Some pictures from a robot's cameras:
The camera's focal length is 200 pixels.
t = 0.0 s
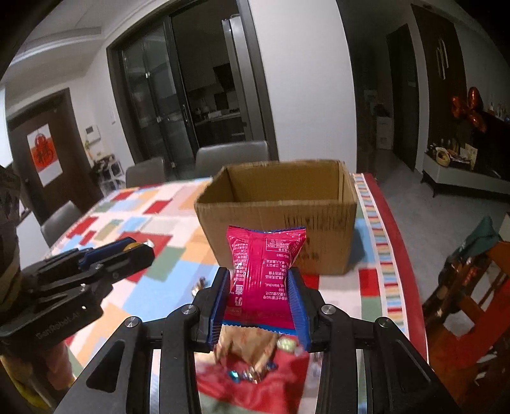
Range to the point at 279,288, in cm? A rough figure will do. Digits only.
11
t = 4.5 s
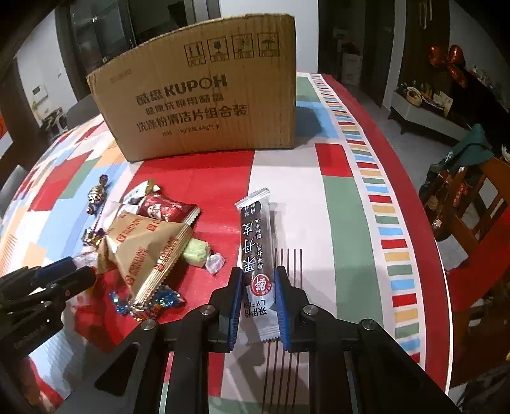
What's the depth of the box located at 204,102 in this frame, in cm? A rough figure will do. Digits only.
16
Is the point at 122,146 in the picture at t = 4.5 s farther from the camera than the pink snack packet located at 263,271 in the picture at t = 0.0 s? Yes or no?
yes
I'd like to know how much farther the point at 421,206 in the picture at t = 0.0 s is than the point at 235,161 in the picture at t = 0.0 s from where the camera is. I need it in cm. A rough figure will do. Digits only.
65
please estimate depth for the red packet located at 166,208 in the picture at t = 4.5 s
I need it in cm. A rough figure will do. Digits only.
15
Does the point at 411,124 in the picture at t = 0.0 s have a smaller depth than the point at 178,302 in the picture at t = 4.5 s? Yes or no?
no
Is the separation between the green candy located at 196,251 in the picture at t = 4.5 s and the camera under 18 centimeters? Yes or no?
yes
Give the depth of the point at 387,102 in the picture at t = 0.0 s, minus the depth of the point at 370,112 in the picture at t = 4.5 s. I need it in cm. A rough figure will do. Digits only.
56
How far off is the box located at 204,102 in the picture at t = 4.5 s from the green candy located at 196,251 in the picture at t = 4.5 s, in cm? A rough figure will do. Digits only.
14
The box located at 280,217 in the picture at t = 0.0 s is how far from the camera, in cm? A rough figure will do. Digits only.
25
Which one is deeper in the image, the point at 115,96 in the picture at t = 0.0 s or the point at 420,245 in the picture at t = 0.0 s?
point at 115,96 in the picture at t = 0.0 s
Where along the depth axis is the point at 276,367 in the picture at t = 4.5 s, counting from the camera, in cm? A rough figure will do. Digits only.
10
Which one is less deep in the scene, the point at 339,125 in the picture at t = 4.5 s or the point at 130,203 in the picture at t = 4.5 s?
point at 130,203 in the picture at t = 4.5 s
